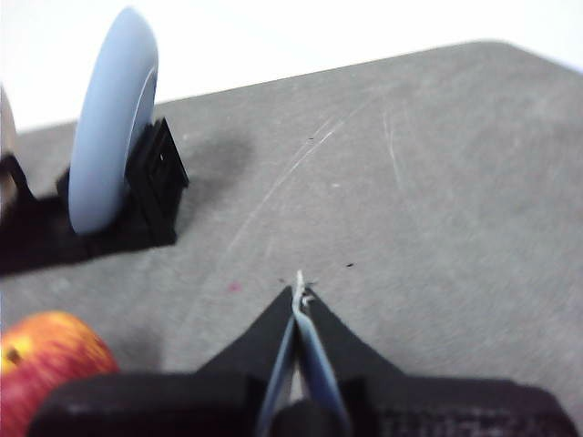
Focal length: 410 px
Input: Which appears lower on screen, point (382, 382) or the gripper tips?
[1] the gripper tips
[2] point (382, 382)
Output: [2]
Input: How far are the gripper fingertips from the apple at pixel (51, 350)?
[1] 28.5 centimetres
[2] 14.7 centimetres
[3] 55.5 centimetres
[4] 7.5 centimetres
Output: [2]
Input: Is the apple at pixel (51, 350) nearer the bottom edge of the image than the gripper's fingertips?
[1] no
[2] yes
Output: [2]
